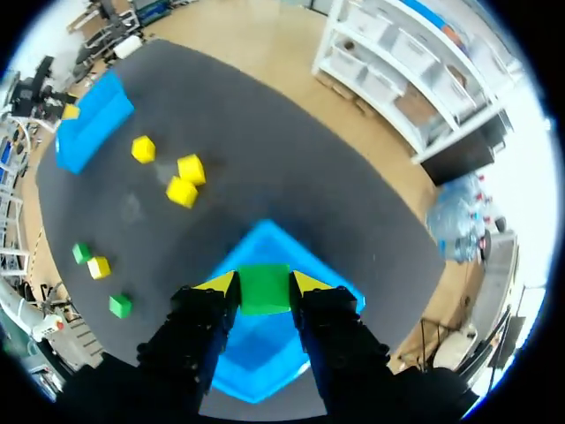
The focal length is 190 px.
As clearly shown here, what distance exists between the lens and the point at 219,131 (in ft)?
0.955

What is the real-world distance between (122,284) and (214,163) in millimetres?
277

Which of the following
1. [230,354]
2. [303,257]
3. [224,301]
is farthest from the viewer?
[230,354]

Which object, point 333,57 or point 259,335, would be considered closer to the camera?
point 259,335

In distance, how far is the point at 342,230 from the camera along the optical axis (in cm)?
27.5

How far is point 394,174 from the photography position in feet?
3.700

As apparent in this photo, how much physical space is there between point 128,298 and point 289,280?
312 millimetres

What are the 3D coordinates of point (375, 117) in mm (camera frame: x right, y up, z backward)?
(819, 711, -1194)

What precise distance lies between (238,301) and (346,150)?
11.42 inches

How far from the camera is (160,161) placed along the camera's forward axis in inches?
10.86

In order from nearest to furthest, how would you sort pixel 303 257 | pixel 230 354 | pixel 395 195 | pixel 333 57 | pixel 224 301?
pixel 224 301 < pixel 303 257 < pixel 230 354 < pixel 395 195 < pixel 333 57

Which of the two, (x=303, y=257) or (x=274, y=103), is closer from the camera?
(x=303, y=257)

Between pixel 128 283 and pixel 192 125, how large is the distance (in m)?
0.304

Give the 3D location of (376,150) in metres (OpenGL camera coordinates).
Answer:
(0.745, 0.401, -1.146)

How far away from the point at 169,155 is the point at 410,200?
1.455 metres

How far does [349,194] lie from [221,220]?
20.3cm

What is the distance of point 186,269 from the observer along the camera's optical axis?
0.813 feet

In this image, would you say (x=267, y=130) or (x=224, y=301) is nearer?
(x=224, y=301)

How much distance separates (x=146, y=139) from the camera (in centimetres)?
25.6

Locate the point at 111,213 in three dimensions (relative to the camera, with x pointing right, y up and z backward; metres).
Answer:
(-0.298, -0.012, -0.252)

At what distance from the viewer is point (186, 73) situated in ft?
1.043

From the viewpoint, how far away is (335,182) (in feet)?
0.940

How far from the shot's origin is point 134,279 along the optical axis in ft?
0.775
